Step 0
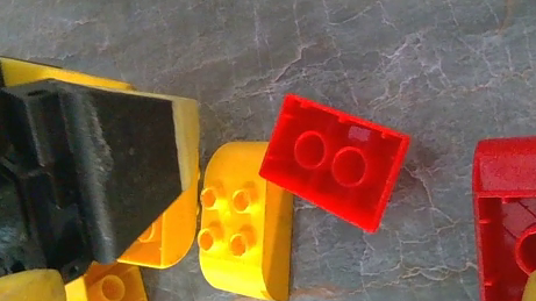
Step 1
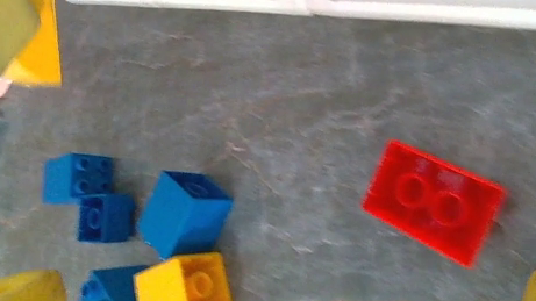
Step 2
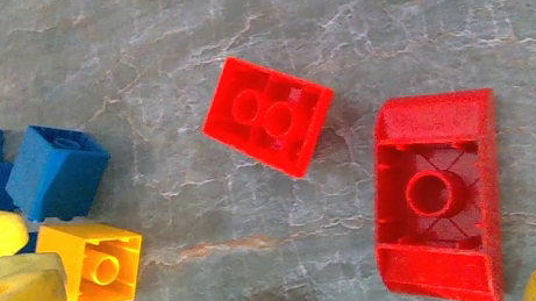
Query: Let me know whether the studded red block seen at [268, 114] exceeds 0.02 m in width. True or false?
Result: True
